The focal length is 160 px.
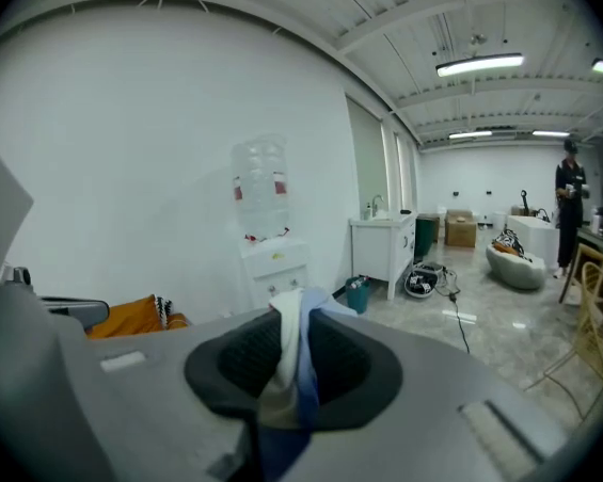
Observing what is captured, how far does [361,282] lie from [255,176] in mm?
1236

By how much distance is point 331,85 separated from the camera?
129.0cm

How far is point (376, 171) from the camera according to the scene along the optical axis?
92.07 inches

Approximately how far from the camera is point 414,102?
198.0cm

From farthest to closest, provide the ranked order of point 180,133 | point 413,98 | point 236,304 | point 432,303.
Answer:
point 413,98 > point 432,303 > point 236,304 > point 180,133

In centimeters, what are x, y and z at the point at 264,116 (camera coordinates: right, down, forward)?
(-25.2, -83.8, 89.8)

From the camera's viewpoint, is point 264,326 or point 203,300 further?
point 203,300

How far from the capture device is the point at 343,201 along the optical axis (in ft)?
5.001

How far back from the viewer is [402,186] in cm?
317.0

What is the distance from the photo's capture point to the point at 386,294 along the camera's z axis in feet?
5.151

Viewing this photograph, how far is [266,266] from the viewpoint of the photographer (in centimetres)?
65.2

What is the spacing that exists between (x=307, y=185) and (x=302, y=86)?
0.918 meters

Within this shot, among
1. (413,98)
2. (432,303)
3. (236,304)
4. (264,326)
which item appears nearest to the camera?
(264,326)

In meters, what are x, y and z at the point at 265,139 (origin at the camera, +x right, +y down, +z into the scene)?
(-0.163, -0.456, 0.633)

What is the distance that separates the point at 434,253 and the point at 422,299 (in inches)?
60.07

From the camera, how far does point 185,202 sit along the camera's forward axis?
700mm

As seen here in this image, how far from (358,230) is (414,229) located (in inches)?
39.04

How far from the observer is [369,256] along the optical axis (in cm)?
157.0

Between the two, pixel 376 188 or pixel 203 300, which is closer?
pixel 203 300

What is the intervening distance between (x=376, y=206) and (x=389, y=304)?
1133 millimetres

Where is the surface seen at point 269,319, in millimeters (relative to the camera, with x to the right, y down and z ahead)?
(-20, 50, 97)

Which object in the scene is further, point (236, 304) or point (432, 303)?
point (432, 303)

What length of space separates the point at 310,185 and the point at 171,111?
104.1cm
